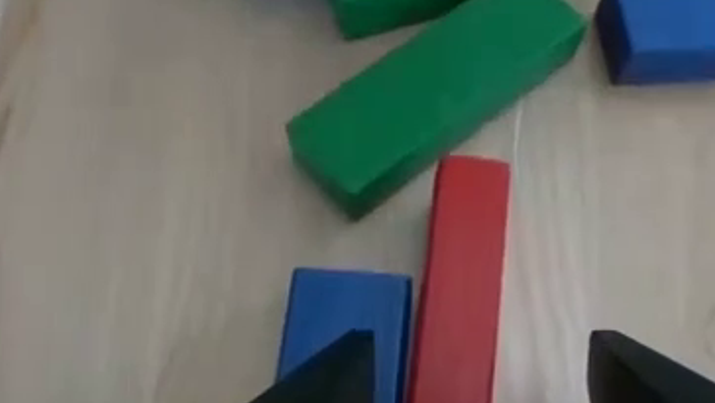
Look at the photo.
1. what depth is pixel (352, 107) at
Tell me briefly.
Estimated at 14.8 centimetres.
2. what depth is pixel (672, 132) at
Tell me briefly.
Estimated at 15.4 centimetres.
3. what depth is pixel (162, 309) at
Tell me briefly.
Estimated at 14.3 centimetres.
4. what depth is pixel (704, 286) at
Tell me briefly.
Estimated at 13.7 centimetres.
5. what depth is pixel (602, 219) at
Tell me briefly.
Estimated at 14.5 centimetres.
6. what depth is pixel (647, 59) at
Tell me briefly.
Estimated at 15.1 centimetres.
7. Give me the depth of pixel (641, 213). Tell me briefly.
Maybe 14.5 centimetres.
